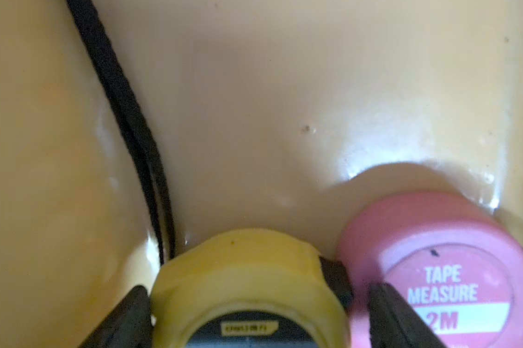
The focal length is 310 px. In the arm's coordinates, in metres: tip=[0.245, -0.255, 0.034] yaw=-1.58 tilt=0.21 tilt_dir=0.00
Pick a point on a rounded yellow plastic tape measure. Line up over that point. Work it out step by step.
Rounded yellow plastic tape measure: at (250, 326)
Spot straight below the gripper: (257, 305)
Offset right in the image ≈ -0.001 m
Offset up in the image ≈ 0.003 m
Image right, in the arm's axes = (cos(yaw), sin(yaw)) = (cos(-1.58), sin(-1.58)) = (-0.009, -1.000)
Image up, in the arm's axes = (-sin(yaw), cos(yaw)) = (1.000, -0.009)
Move = offset right · image right + offset up · image up = -0.001 · (-0.009, -1.000) + 0.003 · (1.000, -0.009) = (0.003, 0.001) m
New position = tip + move = (0.245, -0.255) + (0.003, 0.001) = (0.248, -0.254) m
Distance to move = √(0.003² + 0.001²) = 0.003 m
Lined up before moving (within 0.02 m)? 0.003 < 0.02, so yes
